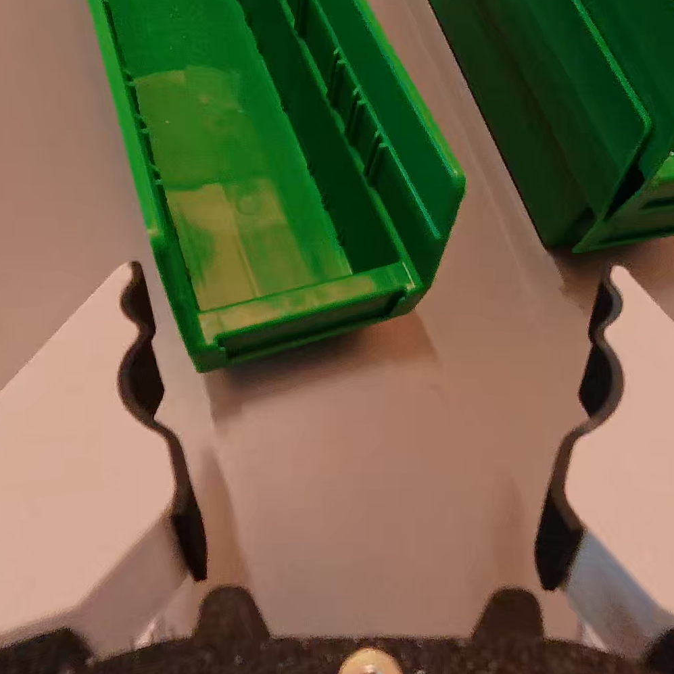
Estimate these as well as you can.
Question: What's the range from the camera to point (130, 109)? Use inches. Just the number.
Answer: 7

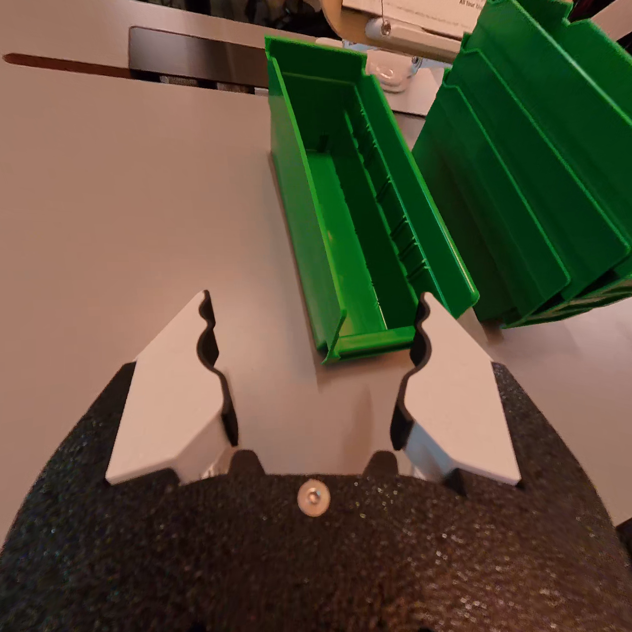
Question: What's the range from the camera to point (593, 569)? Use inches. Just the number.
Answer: 2

